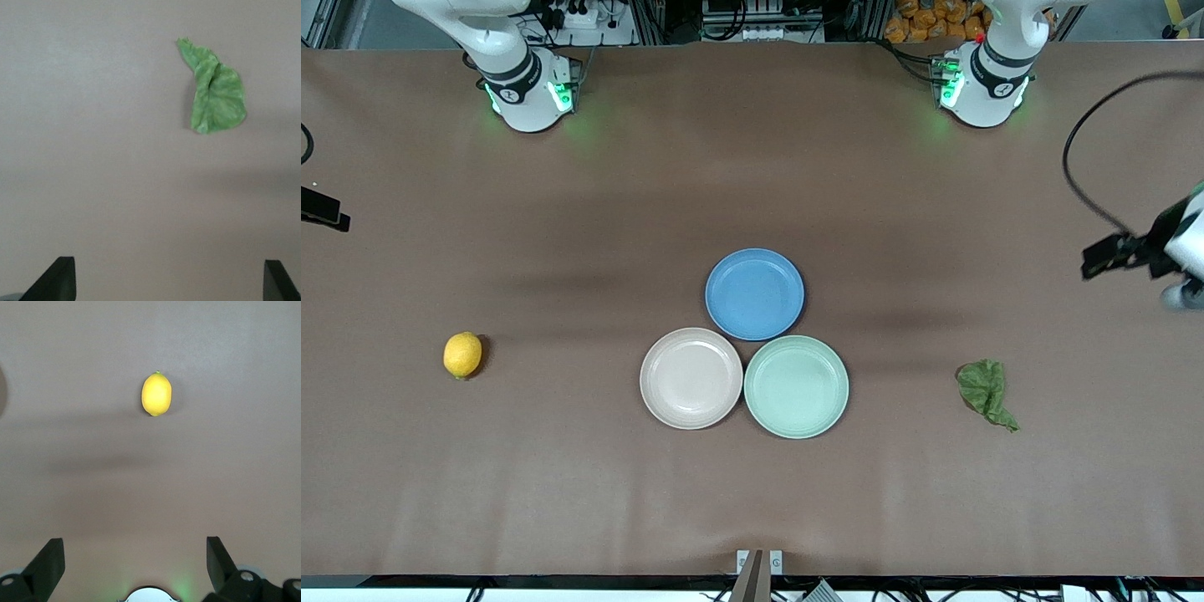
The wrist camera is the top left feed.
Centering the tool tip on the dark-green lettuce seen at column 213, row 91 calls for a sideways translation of 44 mm to the right.
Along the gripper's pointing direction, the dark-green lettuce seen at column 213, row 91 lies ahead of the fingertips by 329 mm.
